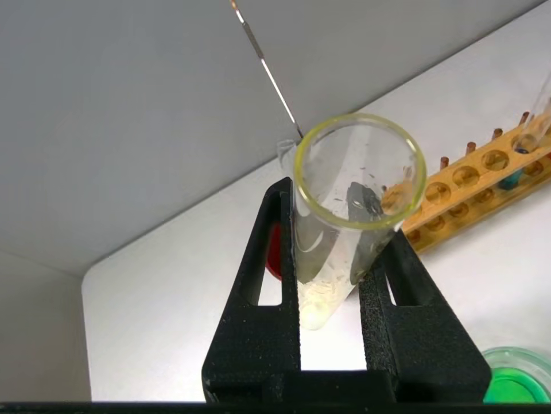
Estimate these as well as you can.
Measured from the camera, the spot at (240, 117) is 46 centimetres away.
Going straight from the spot at (236, 338) to the spot at (412, 270) covers 5 centimetres.
The camera is separated from the spot at (518, 160) by 32 centimetres.
In the depth comparison of the spot at (339, 94) and the spot at (261, 378), the closer one is the spot at (261, 378).
The z-distance from the camera to the spot at (132, 96) is 39 centimetres.
The distance between the camera and the spot at (412, 270) comes out to 9 centimetres.
